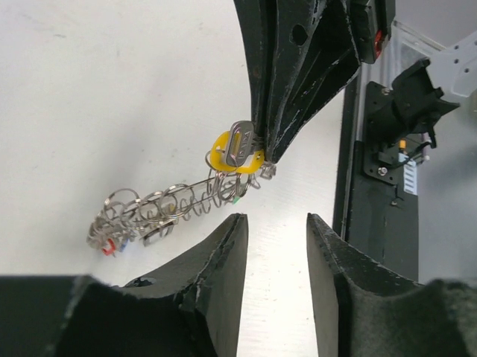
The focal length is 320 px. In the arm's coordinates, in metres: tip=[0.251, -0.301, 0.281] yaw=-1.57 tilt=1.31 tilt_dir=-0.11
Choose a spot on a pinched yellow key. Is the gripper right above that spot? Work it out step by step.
Pinched yellow key: at (234, 152)
Going straight down, the gripper lands at: (191, 282)
Offset right in the picture: about -0.019 m (measured in the arm's xy plane; from this camera angle, the point appears right of the landing spot)
Offset up in the picture: about 0.040 m
Picture right, in the arm's axes = (cos(yaw), sin(yaw)) = (cos(-1.57), sin(-1.57)) = (0.001, -1.000)
Picture up, in the arm's axes = (-sin(yaw), cos(yaw)) = (1.000, 0.001)
Move = offset right * picture right + offset up * picture up = -0.019 * (0.001, -1.000) + 0.040 * (1.000, 0.001) = (0.040, 0.019) m
Goal = tip + move = (0.251, -0.301) + (0.040, 0.019) = (0.291, -0.282) m
Length of the move = sqrt(0.040^2 + 0.019^2) = 0.044 m
Lined up (within 0.02 m)? 0.044 >= 0.02, so no
